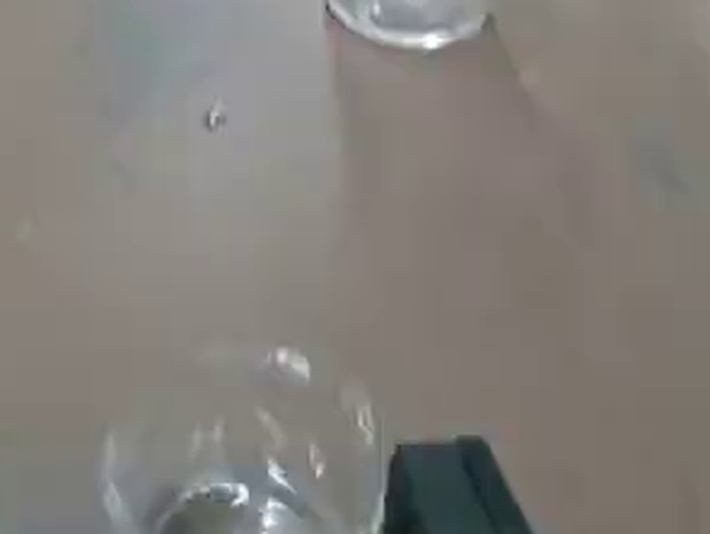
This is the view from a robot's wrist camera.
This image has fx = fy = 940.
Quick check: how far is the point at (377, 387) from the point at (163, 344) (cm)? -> About 5.9 cm.
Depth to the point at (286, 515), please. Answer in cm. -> The depth is 22.8 cm.
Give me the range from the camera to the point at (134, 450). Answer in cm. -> It's 23.3 cm away.
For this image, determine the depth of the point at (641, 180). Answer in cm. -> Maybe 32.5 cm.
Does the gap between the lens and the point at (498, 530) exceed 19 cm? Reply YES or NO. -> NO
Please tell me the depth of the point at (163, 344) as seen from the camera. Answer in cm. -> Around 25.6 cm.
